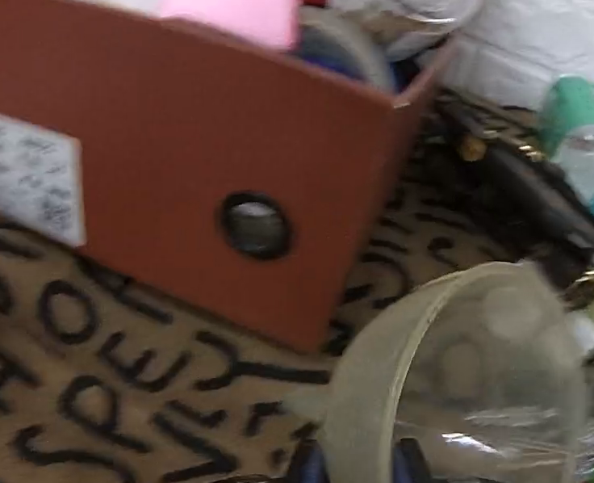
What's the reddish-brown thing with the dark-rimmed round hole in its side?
It's a box-like holder that looks like a magazine file or file box.
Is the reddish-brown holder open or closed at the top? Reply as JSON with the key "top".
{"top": "open"}
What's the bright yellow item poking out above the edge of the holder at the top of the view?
The item poking out there is pink, not yellow.
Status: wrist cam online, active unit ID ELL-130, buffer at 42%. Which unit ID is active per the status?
The active unit ID is ELL-130.
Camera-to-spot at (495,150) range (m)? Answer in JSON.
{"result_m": 0.27}
